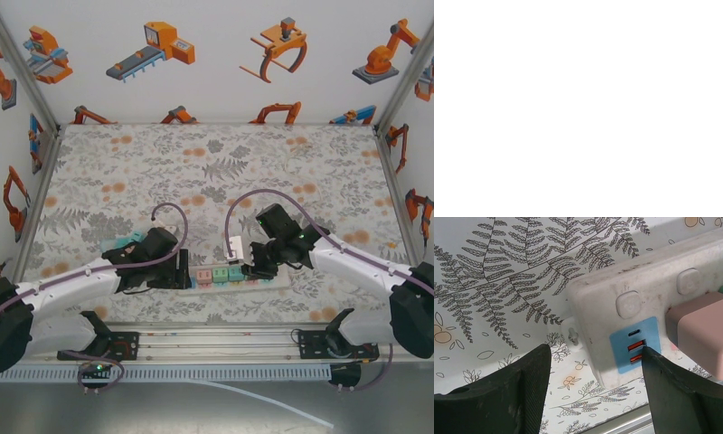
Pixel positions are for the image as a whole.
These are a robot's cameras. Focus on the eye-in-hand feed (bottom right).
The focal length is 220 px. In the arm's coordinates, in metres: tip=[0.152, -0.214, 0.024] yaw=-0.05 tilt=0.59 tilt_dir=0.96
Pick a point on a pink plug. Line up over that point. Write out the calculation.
Pink plug: at (722, 335)
Where the gripper would land: (595, 349)
Error right in the picture: about 0.050 m
Error up in the picture: about 0.026 m
Picture right, in the arm's axes = (cos(yaw), sin(yaw)) = (cos(-0.05), sin(-0.05)) = (0.999, -0.050)
Picture up, in the arm's axes = (-sin(yaw), cos(yaw)) = (0.050, 0.999)
Move = error right * picture right + error up * picture up = 0.050 * (0.999, -0.050) + 0.026 * (0.050, 0.999) = (0.051, 0.023) m
Goal = tip + move = (0.152, -0.214) + (0.051, 0.023) = (0.203, -0.191) m
Distance to move = sqrt(0.051^2 + 0.023^2) = 0.056 m
Lined up before the move (within 0.02 m)? 0.056 >= 0.02, so no
